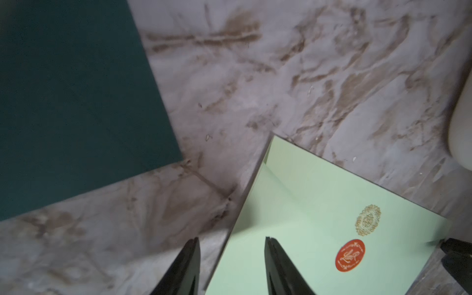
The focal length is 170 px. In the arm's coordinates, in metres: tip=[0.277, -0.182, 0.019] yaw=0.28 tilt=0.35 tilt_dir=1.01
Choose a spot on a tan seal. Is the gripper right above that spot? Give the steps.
Tan seal: at (367, 220)
Where the gripper would land: (228, 230)
Error right in the image ≈ 0.119 m
Error up in the image ≈ -0.013 m, ignoring height (the point only appears above the landing spot because of the viewpoint)
Image right, in the arm's axes = (cos(yaw), sin(yaw)) = (cos(0.28), sin(0.28)) = (0.961, 0.276)
Image up, in the arm's axes = (-sin(yaw), cos(yaw)) = (-0.276, 0.961)
Move = error right · image right + error up · image up = 0.119 · (0.961, 0.276) + (-0.013) · (-0.276, 0.961) = (0.118, 0.020) m
Target = tip + move = (0.277, -0.182) + (0.118, 0.020) = (0.395, -0.162) m
Length of the move = √(0.118² + 0.020²) = 0.120 m
Lined up (within 0.02 m)? 0.120 ≥ 0.02, so no
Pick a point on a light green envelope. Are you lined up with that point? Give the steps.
Light green envelope: at (307, 201)
Where the gripper would land: (228, 230)
Error right in the image ≈ 0.057 m
Error up in the image ≈ 0.012 m
Image right, in the arm's axes = (cos(yaw), sin(yaw)) = (cos(0.28), sin(0.28)) = (0.961, 0.276)
Image up, in the arm's axes = (-sin(yaw), cos(yaw)) = (-0.276, 0.961)
Move = error right · image right + error up · image up = 0.057 · (0.961, 0.276) + 0.012 · (-0.276, 0.961) = (0.051, 0.027) m
Target = tip + move = (0.277, -0.182) + (0.051, 0.027) = (0.328, -0.155) m
Length of the move = √(0.051² + 0.027²) = 0.058 m
Lined up (within 0.02 m)? 0.058 ≥ 0.02, so no
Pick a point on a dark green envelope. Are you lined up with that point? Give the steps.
Dark green envelope: at (86, 130)
Where the gripper would land: (228, 230)
Error right in the image ≈ -0.065 m
Error up in the image ≈ 0.062 m
Image right, in the arm's axes = (cos(yaw), sin(yaw)) = (cos(0.28), sin(0.28)) = (0.961, 0.276)
Image up, in the arm's axes = (-sin(yaw), cos(yaw)) = (-0.276, 0.961)
Move = error right · image right + error up · image up = -0.065 · (0.961, 0.276) + 0.062 · (-0.276, 0.961) = (-0.080, 0.042) m
Target = tip + move = (0.277, -0.182) + (-0.080, 0.042) = (0.197, -0.140) m
Length of the move = √((-0.080)² + 0.042²) = 0.090 m
Lined up (within 0.02 m)? 0.090 ≥ 0.02, so no
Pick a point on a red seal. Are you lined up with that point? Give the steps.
Red seal: at (349, 256)
Where the gripper would land: (228, 230)
Error right in the image ≈ 0.108 m
Error up in the image ≈ -0.045 m
Image right, in the arm's axes = (cos(yaw), sin(yaw)) = (cos(0.28), sin(0.28)) = (0.961, 0.276)
Image up, in the arm's axes = (-sin(yaw), cos(yaw)) = (-0.276, 0.961)
Move = error right · image right + error up · image up = 0.108 · (0.961, 0.276) + (-0.045) · (-0.276, 0.961) = (0.116, -0.013) m
Target = tip + move = (0.277, -0.182) + (0.116, -0.013) = (0.393, -0.195) m
Length of the move = √(0.116² + (-0.013)²) = 0.117 m
Lined up (within 0.02 m)? 0.117 ≥ 0.02, so no
